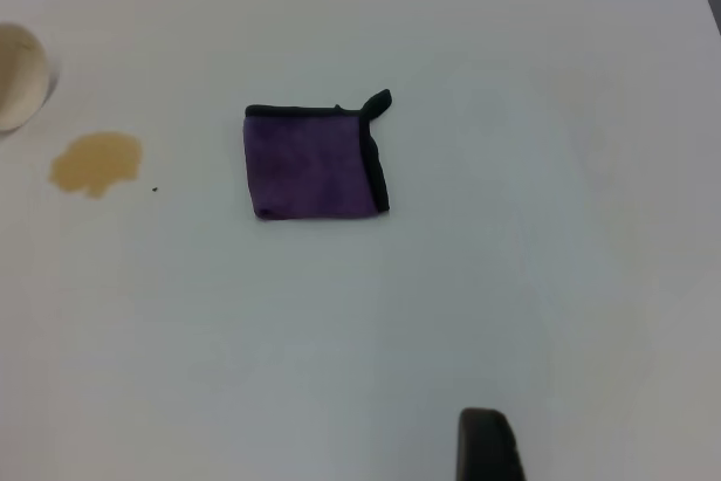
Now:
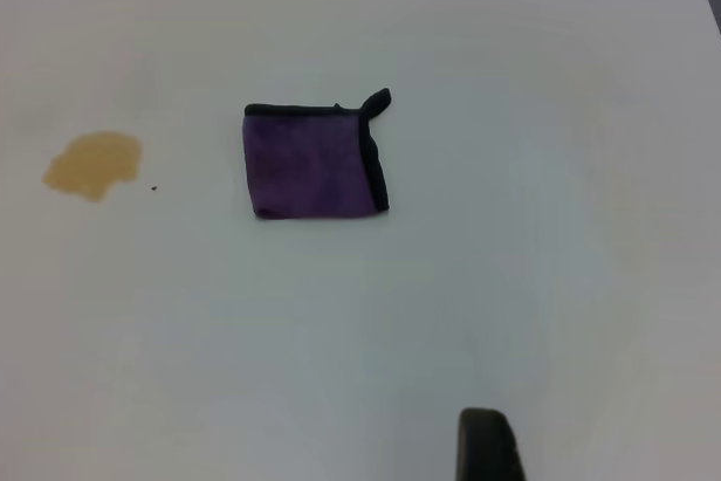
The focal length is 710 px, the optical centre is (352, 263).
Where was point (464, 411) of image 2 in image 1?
[464, 411]
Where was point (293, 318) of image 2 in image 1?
[293, 318]
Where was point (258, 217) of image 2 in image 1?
[258, 217]
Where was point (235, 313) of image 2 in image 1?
[236, 312]
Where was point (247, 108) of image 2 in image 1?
[248, 109]
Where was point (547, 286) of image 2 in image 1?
[547, 287]
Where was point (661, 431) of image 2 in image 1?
[661, 432]
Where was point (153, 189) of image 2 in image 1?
[154, 189]
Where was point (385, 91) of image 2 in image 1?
[386, 92]
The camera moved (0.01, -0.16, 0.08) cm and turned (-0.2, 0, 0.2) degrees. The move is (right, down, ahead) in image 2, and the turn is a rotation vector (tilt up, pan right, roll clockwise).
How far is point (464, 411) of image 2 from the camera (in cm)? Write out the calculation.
Match in image 1: (464, 411)
Lens distortion: small
Without the rotation = (464, 411) rotated by (0.2, 0, -0.2) degrees = (464, 408)
Parallax in y = 408 - 411 = -3 px, too small to triangulate
Depth by eye ≈ 49.0 cm
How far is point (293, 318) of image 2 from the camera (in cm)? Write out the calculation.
Match in image 1: (293, 318)
Lens distortion: small
Without the rotation = (293, 318) rotated by (0.2, 0, -0.2) degrees = (293, 316)
Parallax in y = 316 - 318 = -2 px, too small to triangulate
Depth by eye ≈ 53.0 cm
